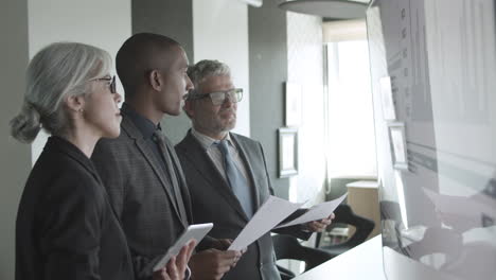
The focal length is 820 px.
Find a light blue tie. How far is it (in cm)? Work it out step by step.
Location: (236, 179)
Edge pixels: (220, 141), (251, 215)
Span in pixels = √((251 - 220)² + (215 - 141)²) = 80 px
Physical span ≈ 27.0 cm
Distance from the camera = focal length · physical span / span in pixels = 820 · 27.0 / 80 = 276.8 cm
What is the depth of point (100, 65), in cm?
200.5
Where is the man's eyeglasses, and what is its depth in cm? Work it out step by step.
Location: (218, 95)
Edge pixels: (184, 98), (242, 94)
Span in pixels = √((242 - 184)² + (98 - 94)²) = 58 px
Physical span ≈ 19.8 cm
Distance from the camera = focal length · physical span / span in pixels = 820 · 19.8 / 58 = 279.9 cm
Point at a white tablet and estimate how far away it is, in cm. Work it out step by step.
Location: (183, 241)
Edge pixels: (154, 267), (211, 223)
Span in pixels = √((211 - 154)² + (267 - 223)²) = 72 px
Physical span ≈ 17.2 cm
Distance from the camera = focal length · physical span / span in pixels = 820 · 17.2 / 72 = 195.9 cm
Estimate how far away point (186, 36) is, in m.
3.902
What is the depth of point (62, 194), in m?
1.817
